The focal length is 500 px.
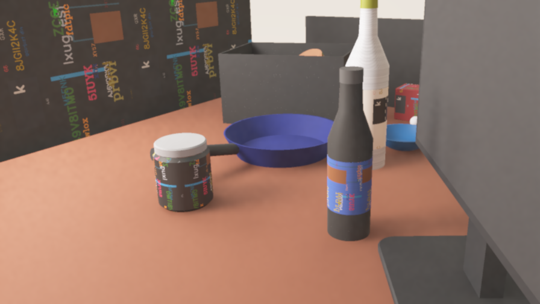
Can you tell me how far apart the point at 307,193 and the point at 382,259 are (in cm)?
23.2

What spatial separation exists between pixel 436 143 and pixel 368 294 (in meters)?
0.221

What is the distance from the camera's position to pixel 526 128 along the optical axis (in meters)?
0.402

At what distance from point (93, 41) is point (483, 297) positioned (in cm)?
97.9

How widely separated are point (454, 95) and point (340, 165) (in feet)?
0.538

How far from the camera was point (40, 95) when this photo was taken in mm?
1085

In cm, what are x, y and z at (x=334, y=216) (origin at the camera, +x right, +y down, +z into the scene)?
(8.8, 8.8, 68.0)

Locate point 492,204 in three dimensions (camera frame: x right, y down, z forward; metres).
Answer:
(0.211, 0.050, 0.476)

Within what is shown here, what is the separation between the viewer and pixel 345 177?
65.2 centimetres

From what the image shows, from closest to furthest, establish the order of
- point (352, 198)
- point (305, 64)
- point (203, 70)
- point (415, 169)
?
point (352, 198)
point (415, 169)
point (305, 64)
point (203, 70)

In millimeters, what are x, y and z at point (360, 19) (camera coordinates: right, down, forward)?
(155, -228, 858)

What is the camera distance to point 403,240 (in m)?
0.661

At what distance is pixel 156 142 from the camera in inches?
30.76

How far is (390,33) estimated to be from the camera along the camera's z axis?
1570mm

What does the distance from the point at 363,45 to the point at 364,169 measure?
294 millimetres

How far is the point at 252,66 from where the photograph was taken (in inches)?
45.56

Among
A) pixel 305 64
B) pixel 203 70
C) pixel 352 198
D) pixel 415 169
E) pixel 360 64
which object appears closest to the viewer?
pixel 352 198

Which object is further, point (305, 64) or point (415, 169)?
point (305, 64)

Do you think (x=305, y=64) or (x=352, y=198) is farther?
(x=305, y=64)

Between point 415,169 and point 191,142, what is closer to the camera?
point 191,142

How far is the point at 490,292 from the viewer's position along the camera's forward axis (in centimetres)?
53.8

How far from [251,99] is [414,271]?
68.6 cm

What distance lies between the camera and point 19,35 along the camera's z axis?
102.7cm
